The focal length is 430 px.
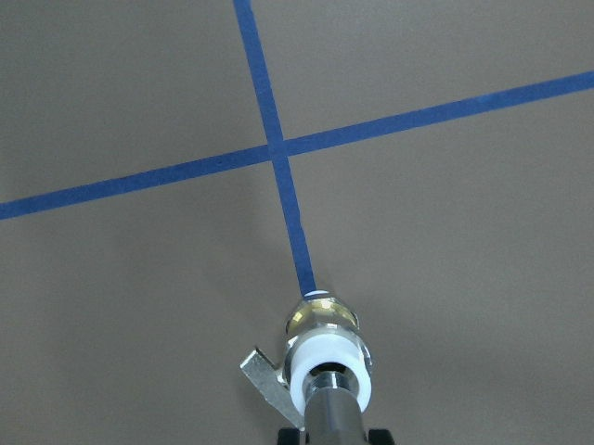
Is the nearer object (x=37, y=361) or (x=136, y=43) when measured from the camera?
(x=136, y=43)

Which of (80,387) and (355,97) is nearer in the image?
(355,97)

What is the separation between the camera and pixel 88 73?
0.258 metres

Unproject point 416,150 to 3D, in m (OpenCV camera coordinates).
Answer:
(0.071, -0.042, 0.257)

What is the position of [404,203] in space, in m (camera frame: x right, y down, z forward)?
(0.065, -0.011, 0.261)

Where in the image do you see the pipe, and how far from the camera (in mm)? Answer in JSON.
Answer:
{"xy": [334, 415], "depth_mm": 162}

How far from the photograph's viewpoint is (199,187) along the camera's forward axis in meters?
0.263

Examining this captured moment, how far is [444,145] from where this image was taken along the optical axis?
257mm

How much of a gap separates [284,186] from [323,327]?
91 mm

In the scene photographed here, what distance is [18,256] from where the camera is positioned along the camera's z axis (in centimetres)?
27.0

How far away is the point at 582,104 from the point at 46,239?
1.103ft

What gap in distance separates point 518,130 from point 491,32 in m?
0.059

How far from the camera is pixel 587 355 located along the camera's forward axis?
26.6 cm

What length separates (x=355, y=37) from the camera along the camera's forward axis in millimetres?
252

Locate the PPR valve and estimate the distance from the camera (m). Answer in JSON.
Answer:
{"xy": [323, 349], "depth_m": 0.198}

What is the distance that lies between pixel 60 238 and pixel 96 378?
0.093 m

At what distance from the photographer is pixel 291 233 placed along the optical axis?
264 millimetres

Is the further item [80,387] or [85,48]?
[80,387]

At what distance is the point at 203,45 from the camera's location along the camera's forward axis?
25.5 centimetres
